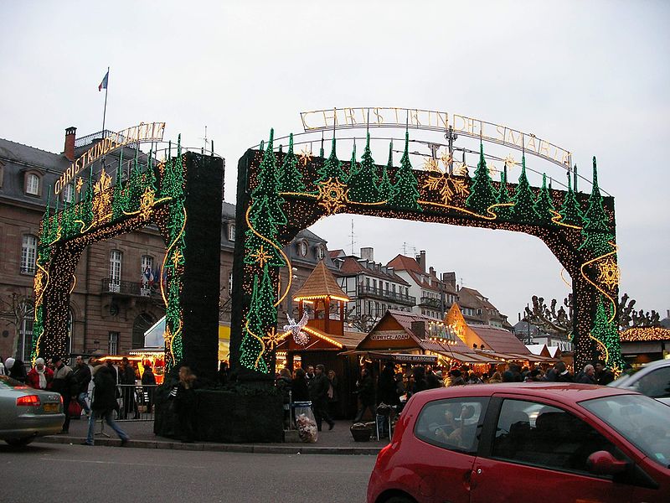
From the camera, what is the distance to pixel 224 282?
5481 centimetres

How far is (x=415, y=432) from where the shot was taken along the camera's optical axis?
6176 mm

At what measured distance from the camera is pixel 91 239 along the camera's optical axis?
23938 mm

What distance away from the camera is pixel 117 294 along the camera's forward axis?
159 feet

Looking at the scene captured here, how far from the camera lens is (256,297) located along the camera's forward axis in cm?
1717

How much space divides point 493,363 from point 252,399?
67.9 feet

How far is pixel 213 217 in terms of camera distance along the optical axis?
18.2 m

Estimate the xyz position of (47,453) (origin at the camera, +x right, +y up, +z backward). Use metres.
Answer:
(-5.15, -3.62, -13.61)

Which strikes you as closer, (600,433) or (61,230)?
(600,433)

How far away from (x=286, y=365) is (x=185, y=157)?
12135 mm

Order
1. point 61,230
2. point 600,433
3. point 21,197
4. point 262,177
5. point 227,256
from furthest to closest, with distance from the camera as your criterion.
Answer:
point 227,256
point 21,197
point 61,230
point 262,177
point 600,433

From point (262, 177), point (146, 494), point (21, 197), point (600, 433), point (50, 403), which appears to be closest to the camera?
point (600, 433)

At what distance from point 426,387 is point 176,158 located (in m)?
8.01

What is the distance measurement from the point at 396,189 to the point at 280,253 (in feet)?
11.1

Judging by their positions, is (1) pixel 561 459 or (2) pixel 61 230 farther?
(2) pixel 61 230

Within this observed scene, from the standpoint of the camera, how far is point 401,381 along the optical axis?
21.3 metres

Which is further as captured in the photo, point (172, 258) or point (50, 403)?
point (172, 258)

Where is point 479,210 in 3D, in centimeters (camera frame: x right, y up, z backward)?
(372, 107, -1959)

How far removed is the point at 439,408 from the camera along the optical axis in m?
6.16

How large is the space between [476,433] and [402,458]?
72cm

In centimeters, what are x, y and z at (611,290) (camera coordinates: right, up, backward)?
(761, -107, -2091)

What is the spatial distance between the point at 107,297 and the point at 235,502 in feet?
137

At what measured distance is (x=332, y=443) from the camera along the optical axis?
55.4 feet
